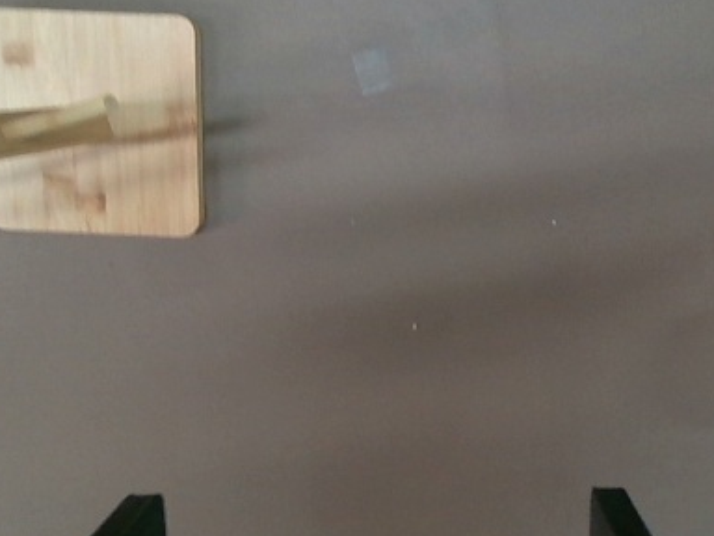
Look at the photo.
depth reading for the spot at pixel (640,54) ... 19in
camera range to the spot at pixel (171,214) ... 22in
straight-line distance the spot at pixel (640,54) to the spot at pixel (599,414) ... 11in
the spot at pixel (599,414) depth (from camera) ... 22in
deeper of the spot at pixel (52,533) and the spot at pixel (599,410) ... The spot at pixel (52,533)
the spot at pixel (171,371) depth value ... 23in
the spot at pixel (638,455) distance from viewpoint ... 22in
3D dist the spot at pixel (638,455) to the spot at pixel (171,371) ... 15in
